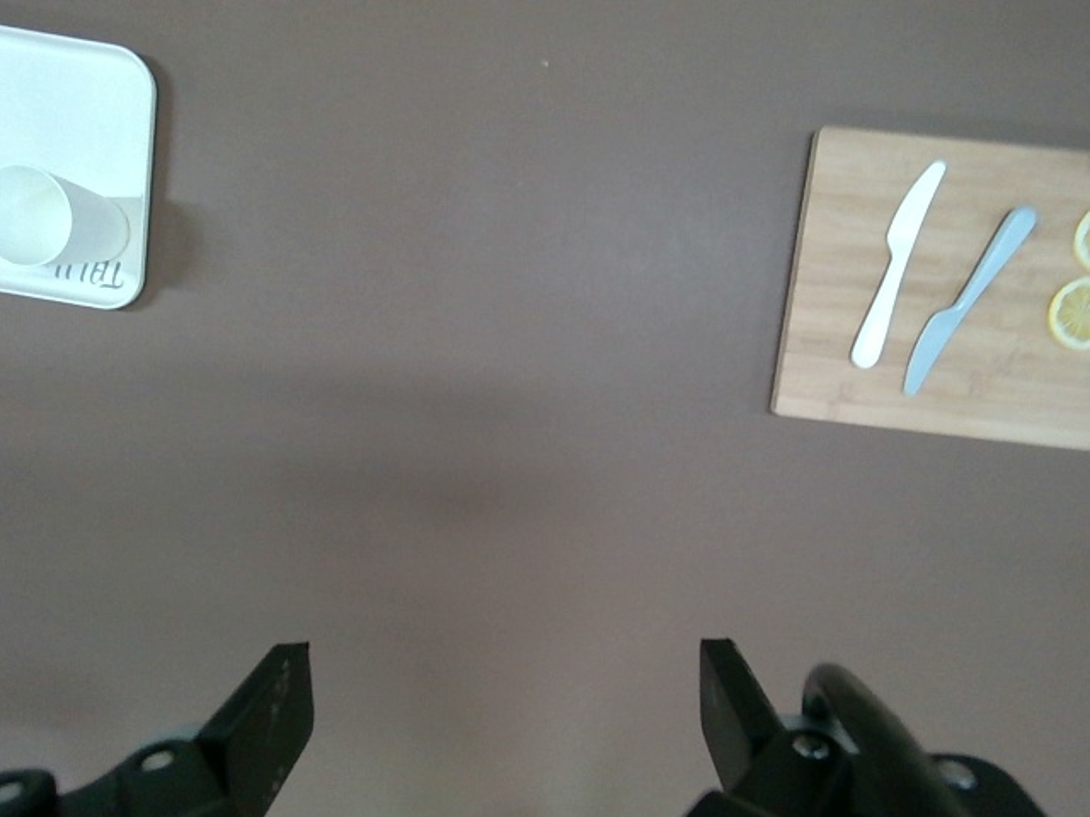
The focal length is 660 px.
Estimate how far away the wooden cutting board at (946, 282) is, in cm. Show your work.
True size ≈ 24.2 cm
Edges: (930, 432), (963, 139)
Apparent size = √((963 - 930)² + (432 - 139)²) = 295 px
Distance = focal length × true size / apparent size = 660 × 24.2 / 295 = 54.1 cm
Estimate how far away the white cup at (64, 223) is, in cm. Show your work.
True size ≈ 6.5 cm
Edges: (64, 179), (64, 262)
Apparent size = 262 - 179 = 83 px
Distance = focal length × true size / apparent size = 660 × 6.5 / 83 = 51.7 cm
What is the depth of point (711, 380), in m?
0.579
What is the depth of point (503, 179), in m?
0.561
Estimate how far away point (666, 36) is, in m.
0.539
